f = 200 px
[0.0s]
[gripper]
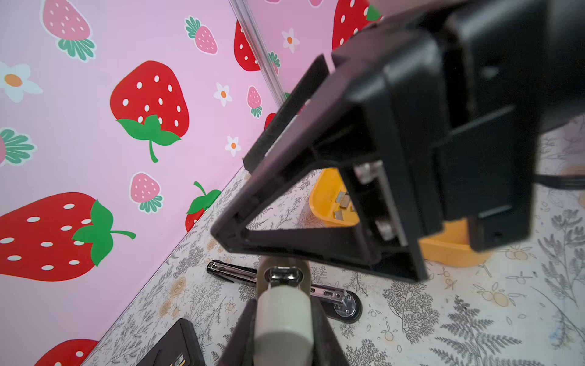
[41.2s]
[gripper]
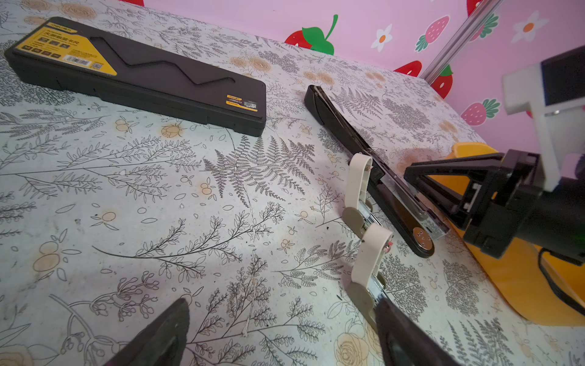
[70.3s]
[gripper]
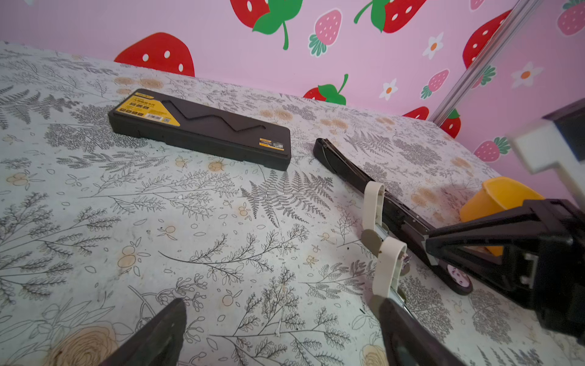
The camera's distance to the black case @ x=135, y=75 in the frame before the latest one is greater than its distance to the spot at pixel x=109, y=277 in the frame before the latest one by 3.0 inches.
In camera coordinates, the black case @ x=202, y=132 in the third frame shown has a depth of 11.3 inches.
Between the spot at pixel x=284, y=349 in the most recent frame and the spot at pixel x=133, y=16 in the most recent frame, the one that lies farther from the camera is the spot at pixel x=133, y=16 in the most recent frame.
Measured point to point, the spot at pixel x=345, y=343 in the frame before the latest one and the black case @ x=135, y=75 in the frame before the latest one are 12.7 inches apart.
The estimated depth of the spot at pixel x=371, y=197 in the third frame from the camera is 9.5 inches.
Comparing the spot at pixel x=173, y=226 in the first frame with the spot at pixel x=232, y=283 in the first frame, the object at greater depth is the spot at pixel x=173, y=226 in the first frame.
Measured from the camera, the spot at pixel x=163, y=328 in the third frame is 3.0 inches away.
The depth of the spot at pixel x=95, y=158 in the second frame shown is 7.4 inches.
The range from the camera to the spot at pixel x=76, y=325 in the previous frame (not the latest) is 5.1 inches.
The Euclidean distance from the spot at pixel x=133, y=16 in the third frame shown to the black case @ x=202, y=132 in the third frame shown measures 12.5 inches.
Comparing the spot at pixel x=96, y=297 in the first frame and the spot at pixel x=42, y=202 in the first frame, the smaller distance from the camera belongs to the spot at pixel x=42, y=202 in the first frame.
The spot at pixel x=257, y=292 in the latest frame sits 7.6 inches from the camera.
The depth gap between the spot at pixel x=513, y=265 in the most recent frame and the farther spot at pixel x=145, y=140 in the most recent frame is 4.6 inches.
